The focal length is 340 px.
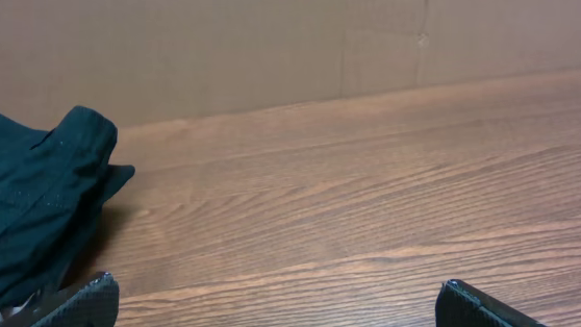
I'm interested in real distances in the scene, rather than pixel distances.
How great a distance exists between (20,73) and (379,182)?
561 millimetres

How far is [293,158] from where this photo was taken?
46.7cm

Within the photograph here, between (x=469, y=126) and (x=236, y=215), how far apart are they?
1.234 ft

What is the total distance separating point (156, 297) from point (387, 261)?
0.207 metres

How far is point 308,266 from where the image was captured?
1.009 feet

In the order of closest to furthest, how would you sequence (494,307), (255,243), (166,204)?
1. (494,307)
2. (255,243)
3. (166,204)

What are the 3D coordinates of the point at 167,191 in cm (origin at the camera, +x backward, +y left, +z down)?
(-41.7, 15.5, 3.5)

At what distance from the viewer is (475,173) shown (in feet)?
1.364

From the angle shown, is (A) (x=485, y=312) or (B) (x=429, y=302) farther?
(B) (x=429, y=302)

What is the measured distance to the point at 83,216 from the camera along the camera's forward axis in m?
0.280

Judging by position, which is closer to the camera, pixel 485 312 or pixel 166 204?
pixel 485 312

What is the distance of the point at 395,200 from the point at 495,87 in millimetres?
407

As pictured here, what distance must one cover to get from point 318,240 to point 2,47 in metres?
0.541

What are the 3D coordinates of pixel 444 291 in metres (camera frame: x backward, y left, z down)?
(-0.094, -0.043, 0.036)

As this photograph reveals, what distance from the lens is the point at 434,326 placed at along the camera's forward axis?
25.3cm

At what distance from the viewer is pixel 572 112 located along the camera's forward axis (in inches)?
21.17

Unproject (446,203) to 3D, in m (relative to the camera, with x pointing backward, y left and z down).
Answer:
(-0.372, -0.169, 0.044)

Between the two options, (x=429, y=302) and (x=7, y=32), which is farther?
(x=7, y=32)

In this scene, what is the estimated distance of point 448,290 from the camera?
9.1 cm

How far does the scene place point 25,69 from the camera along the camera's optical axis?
510 millimetres

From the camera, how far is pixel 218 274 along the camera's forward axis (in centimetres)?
30.4

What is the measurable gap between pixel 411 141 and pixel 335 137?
108 millimetres

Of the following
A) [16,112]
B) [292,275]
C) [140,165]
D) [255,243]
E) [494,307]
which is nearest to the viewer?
[494,307]
